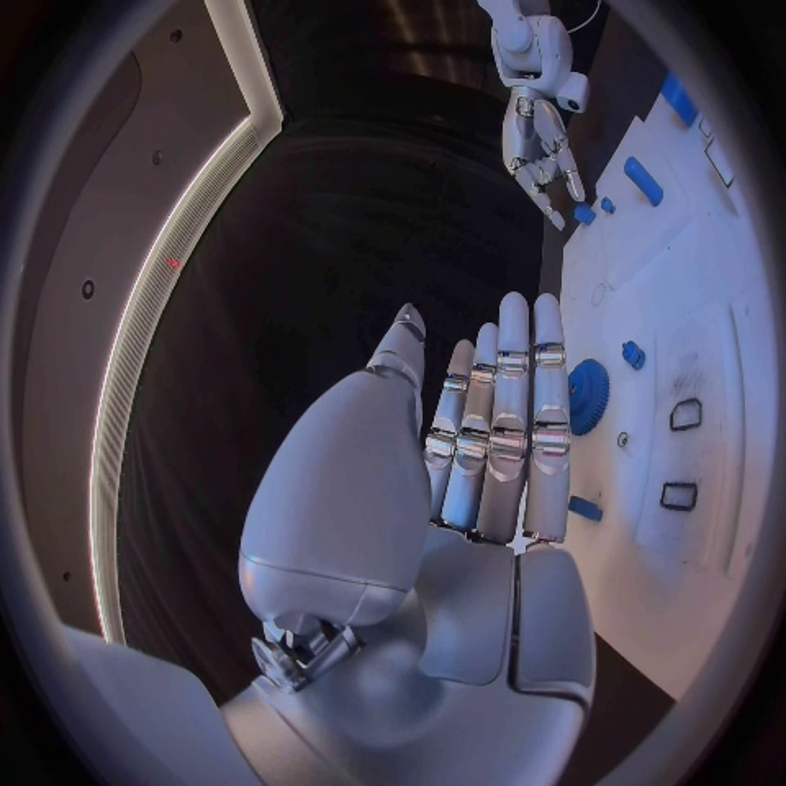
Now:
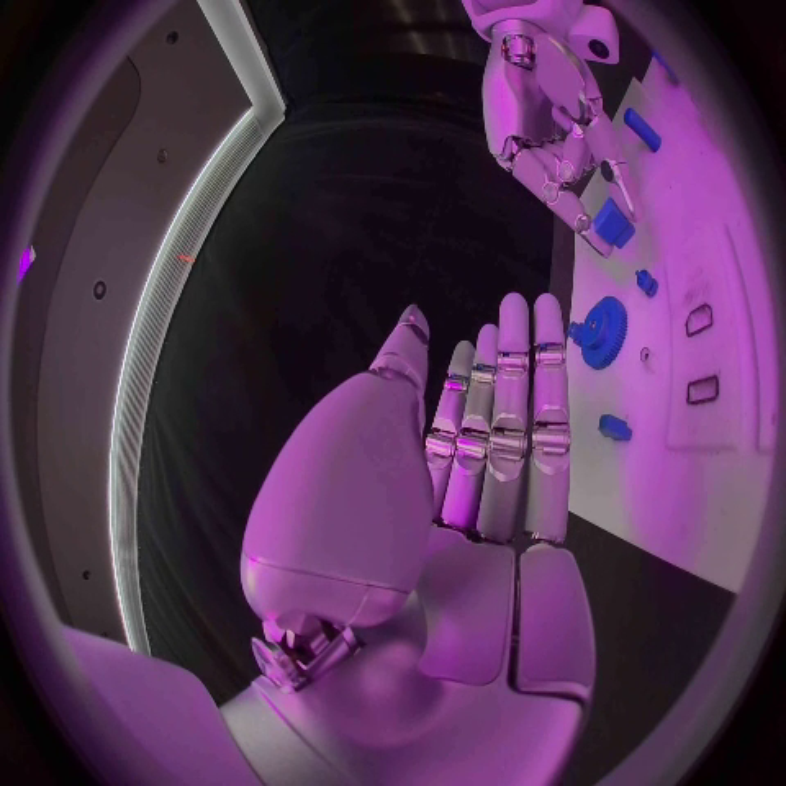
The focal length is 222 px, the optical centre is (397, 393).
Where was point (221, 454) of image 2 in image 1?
[202, 466]
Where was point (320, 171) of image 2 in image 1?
[313, 185]
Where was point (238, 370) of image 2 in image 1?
[221, 383]
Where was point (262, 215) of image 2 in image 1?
[254, 225]
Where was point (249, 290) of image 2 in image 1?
[236, 302]
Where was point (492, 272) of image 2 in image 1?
[478, 302]
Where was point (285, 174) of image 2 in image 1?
[280, 185]
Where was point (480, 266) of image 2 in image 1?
[467, 295]
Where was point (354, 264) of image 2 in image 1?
[341, 285]
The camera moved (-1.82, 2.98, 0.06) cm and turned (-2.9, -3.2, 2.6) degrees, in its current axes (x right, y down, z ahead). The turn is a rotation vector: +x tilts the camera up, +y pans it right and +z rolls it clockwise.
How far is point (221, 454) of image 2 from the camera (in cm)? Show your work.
Match in image 1: (202, 466)
Lens distortion: too large to triangulate
Estimated depth ≈ 61.3 cm
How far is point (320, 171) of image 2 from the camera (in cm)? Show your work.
Match in image 1: (313, 185)
Lens distortion: too large to triangulate
Estimated depth ≈ 72.9 cm
